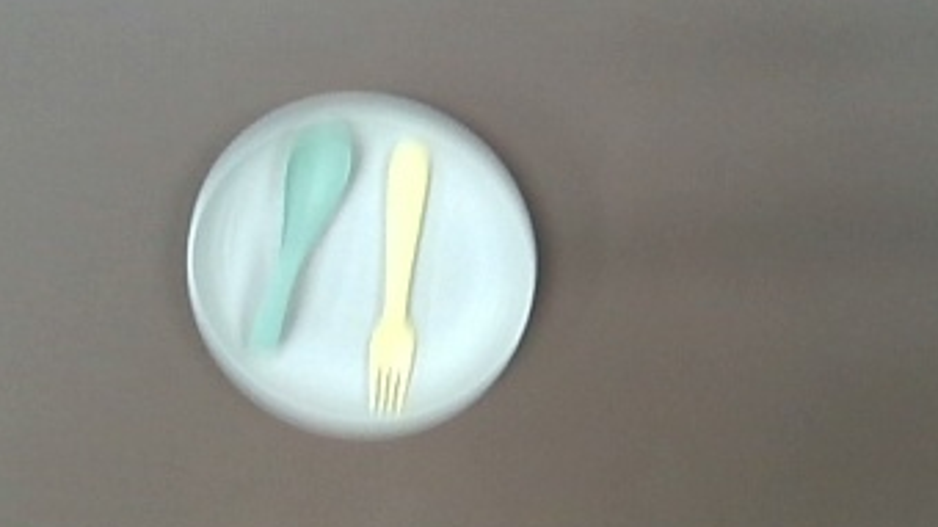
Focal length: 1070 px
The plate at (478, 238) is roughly 202 mm across.
